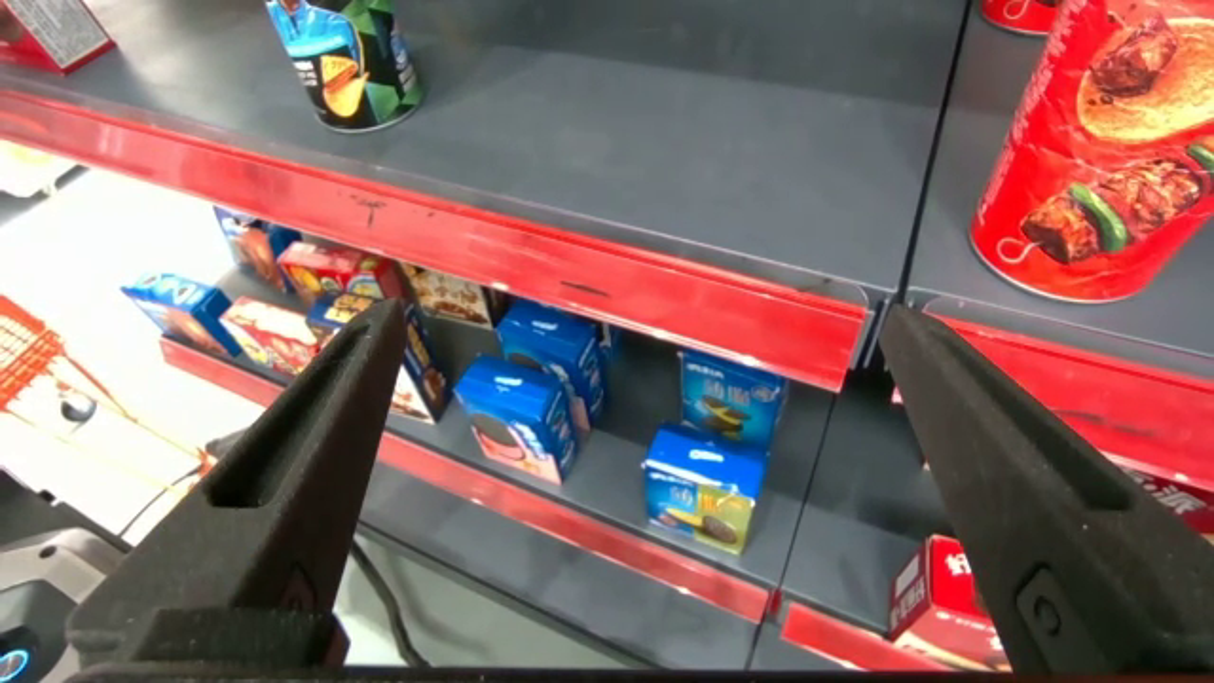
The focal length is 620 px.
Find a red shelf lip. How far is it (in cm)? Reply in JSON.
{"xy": [568, 266], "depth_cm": 30.9}
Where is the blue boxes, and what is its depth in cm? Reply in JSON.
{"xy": [712, 456], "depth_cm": 53.4}
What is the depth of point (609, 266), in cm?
29.8
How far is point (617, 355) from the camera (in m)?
0.739
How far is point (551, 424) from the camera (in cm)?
59.6
